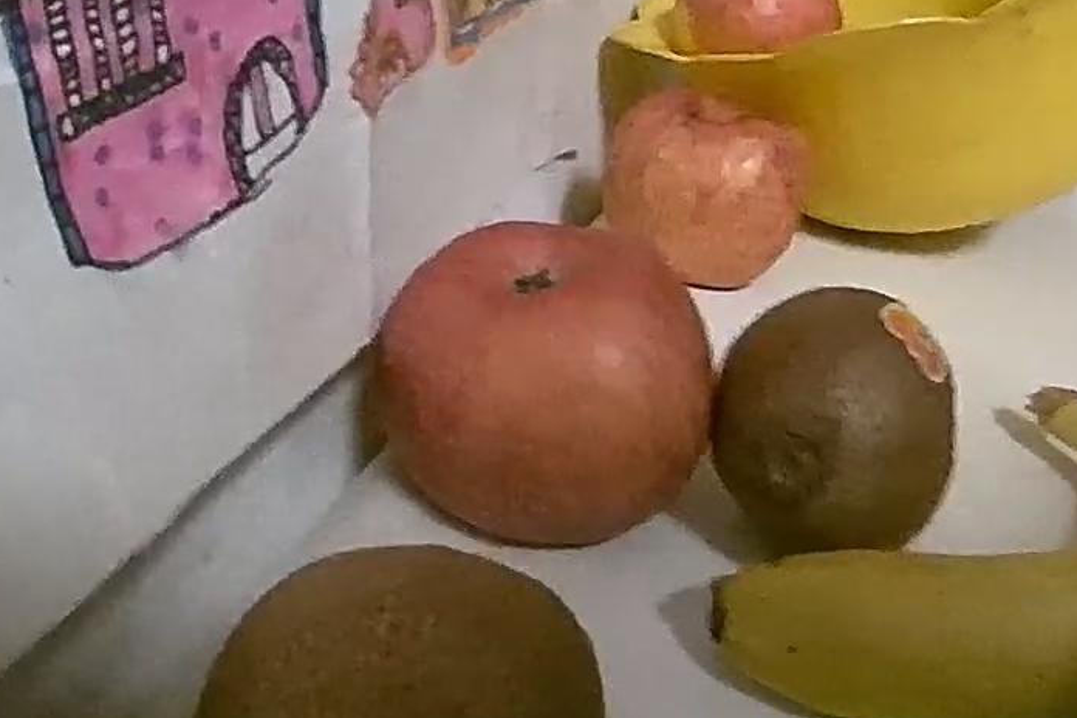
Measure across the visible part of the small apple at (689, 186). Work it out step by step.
Real size ~ 6.2 cm
Opposite edges: (605, 153), (795, 229)
Size in pixels = sqrt((795 - 605)**2 + (229 - 153)**2) = 205 px
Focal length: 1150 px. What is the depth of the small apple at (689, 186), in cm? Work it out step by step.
Depth = focal length * real size / size in pixels = 1150 * 6.2 / 205 = 34.8 cm
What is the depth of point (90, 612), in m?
0.17
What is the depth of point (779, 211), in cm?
32.2
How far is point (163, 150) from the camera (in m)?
0.16
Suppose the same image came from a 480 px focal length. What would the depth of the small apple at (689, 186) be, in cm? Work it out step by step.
Depth = focal length * real size / size in pixels = 480 * 6.2 / 205 = 14.5 cm
